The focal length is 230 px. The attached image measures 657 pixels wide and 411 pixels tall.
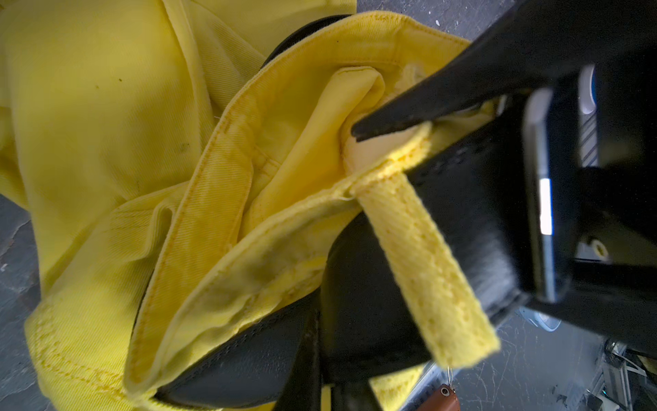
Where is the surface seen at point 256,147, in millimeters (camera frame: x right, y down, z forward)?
(-51, -32, 162)

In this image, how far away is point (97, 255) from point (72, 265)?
13 mm

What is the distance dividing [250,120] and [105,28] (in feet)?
0.271

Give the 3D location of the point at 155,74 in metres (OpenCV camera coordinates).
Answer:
(-0.101, -0.066, 0.134)

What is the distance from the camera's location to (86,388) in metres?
0.136

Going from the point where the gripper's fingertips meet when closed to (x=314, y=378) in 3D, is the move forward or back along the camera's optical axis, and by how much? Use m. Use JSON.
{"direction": "back", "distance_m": 0.032}

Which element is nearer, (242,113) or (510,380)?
(242,113)

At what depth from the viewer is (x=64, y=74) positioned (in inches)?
4.62

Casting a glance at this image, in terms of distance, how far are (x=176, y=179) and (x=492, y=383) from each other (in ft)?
1.730

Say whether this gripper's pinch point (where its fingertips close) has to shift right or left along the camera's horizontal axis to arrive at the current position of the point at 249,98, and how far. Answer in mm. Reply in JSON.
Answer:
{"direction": "left", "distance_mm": 51}

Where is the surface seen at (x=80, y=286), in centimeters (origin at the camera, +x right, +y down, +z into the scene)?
(-14.2, 4.9, 13.1)

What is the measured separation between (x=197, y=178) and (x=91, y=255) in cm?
7.2

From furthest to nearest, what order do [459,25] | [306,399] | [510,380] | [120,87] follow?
[510,380], [459,25], [120,87], [306,399]

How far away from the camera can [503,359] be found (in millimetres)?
384

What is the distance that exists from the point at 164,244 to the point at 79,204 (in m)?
0.053

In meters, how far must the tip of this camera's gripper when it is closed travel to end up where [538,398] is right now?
0.623

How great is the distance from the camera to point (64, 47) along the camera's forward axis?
0.116 m

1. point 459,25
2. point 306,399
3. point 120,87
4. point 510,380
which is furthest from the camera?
point 510,380

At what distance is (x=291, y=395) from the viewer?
0.061 metres

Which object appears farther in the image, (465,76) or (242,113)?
(242,113)

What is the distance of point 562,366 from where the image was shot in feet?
1.544

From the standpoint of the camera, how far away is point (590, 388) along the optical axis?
543 mm

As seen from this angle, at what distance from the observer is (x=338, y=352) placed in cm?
6.9

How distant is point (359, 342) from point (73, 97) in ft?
0.576

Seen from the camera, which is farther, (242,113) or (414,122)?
(242,113)

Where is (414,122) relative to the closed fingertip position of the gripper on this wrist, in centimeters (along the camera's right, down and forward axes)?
(2.7, -7.2, -2.4)

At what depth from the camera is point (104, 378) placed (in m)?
0.140
